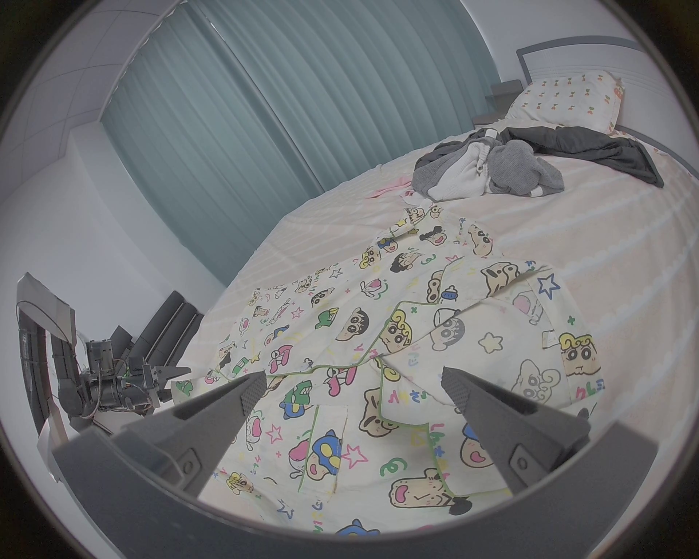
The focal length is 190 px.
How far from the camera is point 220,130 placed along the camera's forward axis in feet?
3.45

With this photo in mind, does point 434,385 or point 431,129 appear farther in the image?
point 431,129

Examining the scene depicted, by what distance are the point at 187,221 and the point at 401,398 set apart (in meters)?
2.31

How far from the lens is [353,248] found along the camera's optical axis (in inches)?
16.19

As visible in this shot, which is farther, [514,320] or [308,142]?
[308,142]

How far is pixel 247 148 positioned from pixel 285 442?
174.7 cm

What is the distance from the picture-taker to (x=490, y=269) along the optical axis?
173mm

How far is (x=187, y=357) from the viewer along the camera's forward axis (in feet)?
1.56

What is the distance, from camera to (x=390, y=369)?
0.17m

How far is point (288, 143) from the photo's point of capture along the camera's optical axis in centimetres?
118.6

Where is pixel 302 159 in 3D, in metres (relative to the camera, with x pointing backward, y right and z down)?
(-1.268, -0.354, -0.923)

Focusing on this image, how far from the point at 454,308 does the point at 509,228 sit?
168mm

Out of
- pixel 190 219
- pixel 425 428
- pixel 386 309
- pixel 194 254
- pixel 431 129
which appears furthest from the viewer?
pixel 194 254

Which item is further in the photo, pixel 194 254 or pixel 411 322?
pixel 194 254

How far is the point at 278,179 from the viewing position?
4.491 feet

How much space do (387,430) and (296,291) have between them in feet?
1.03

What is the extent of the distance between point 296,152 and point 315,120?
278mm

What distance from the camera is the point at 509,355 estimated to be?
0.12 m

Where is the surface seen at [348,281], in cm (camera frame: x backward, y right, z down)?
(-32.7, -0.1, 0.3)

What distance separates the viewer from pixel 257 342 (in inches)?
13.02

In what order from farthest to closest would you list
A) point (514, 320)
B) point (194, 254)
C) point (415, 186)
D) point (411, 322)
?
point (194, 254) → point (415, 186) → point (411, 322) → point (514, 320)

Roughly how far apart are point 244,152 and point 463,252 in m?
1.70

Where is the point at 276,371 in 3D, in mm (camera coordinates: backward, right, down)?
(-245, -104, 133)
